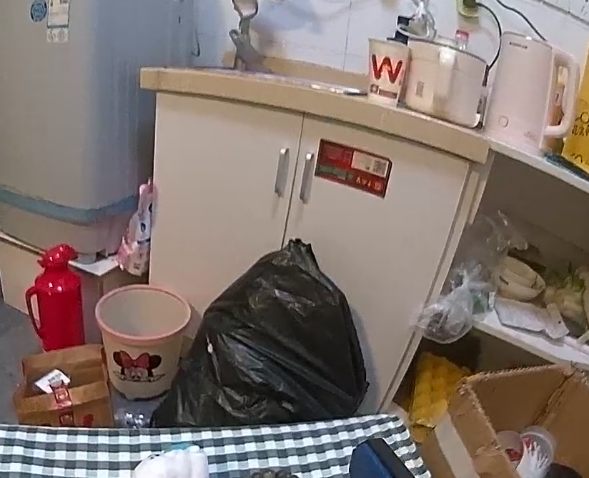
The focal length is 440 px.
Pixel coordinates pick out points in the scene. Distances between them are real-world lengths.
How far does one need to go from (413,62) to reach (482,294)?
0.483 meters

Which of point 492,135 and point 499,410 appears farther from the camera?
point 492,135

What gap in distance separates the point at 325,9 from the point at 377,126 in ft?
1.842

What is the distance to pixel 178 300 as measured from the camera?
109.2cm

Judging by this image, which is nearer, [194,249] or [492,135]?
[492,135]

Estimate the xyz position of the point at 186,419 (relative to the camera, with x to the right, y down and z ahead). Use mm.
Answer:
(-218, 377, 849)

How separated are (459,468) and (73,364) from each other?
0.735m

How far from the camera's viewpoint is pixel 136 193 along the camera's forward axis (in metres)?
1.098

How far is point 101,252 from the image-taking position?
1.098 meters

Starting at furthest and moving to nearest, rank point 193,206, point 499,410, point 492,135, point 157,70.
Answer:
point 193,206
point 157,70
point 492,135
point 499,410

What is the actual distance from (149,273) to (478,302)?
0.818 metres

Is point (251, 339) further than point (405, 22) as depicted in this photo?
No

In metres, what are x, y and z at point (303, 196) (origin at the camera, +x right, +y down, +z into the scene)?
(0.020, -0.087, 0.914)

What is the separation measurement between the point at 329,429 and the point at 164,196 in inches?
29.65

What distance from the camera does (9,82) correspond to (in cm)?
92.3

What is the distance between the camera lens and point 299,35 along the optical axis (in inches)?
47.10

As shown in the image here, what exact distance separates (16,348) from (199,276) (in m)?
0.615

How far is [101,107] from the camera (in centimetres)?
91.4

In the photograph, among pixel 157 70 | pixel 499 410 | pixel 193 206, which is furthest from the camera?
pixel 193 206

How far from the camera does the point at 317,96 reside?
2.690 feet

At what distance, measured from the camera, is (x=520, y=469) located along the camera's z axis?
392 mm

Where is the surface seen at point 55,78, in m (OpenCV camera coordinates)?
(-0.523, -0.400, 0.878)

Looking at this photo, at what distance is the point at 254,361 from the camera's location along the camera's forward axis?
0.860 meters
